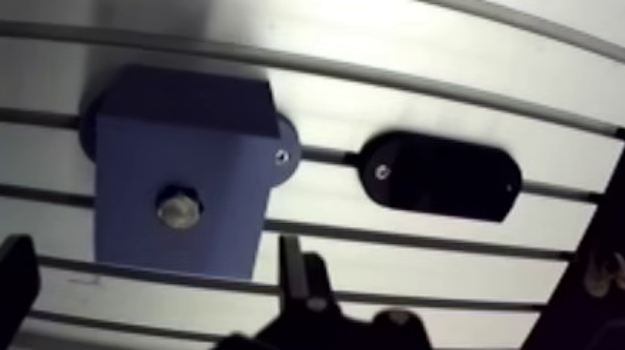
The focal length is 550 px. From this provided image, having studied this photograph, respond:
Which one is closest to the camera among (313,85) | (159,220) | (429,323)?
(159,220)

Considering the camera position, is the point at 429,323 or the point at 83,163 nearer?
the point at 83,163

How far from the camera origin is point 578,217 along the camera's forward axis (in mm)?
353

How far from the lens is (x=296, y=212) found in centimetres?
31.9

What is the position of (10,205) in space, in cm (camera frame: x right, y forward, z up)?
(-18.0, 29.3, -1.7)

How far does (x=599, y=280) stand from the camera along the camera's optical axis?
5.465ft

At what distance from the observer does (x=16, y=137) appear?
0.898 ft

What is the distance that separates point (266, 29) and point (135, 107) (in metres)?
0.083

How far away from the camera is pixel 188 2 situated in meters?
0.254

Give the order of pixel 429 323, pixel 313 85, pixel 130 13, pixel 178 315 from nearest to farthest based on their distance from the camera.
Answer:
pixel 130 13
pixel 313 85
pixel 178 315
pixel 429 323

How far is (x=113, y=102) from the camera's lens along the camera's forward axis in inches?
8.59

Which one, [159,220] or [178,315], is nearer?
[159,220]

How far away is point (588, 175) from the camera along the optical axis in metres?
0.335

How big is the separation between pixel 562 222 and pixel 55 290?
34.7 centimetres

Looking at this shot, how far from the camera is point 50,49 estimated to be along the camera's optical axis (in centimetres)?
25.4

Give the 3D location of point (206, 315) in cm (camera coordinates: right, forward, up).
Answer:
(-6.9, 35.0, -9.3)

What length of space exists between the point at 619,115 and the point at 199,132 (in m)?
0.268

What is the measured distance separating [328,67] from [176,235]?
120 millimetres

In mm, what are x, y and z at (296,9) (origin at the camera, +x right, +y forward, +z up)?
(-7, 263, 82)

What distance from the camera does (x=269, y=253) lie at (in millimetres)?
332

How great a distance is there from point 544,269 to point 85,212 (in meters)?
0.315

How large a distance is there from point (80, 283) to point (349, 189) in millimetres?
181

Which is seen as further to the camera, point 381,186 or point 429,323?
point 429,323
